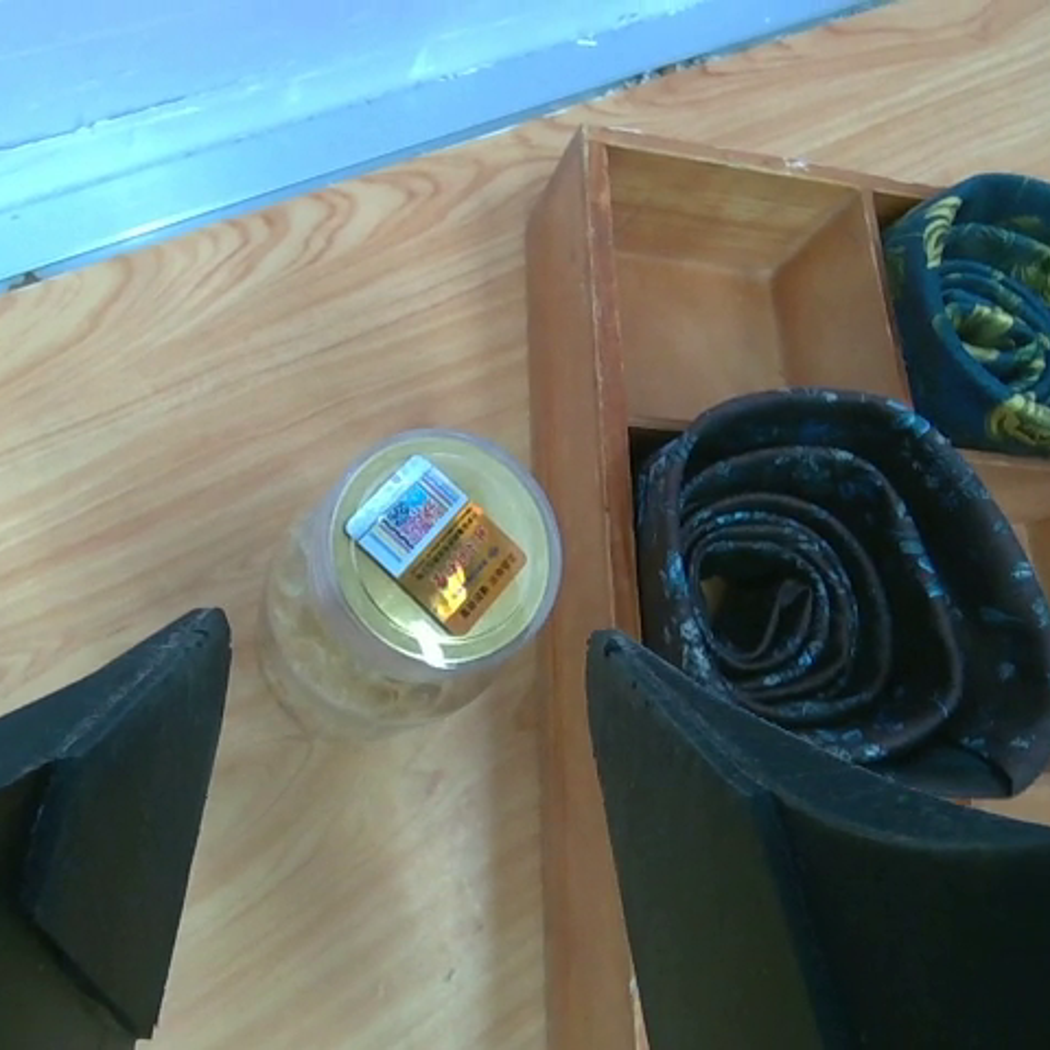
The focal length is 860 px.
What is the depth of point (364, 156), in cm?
28.1
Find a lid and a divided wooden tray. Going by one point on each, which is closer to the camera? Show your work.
Lid: at (486, 475), depth ~ 13.9 cm
Divided wooden tray: at (698, 274), depth ~ 28.0 cm
Comparison: 13.9 < 28.0
Closer: lid
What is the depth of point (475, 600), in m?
0.134
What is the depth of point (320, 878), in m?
0.208
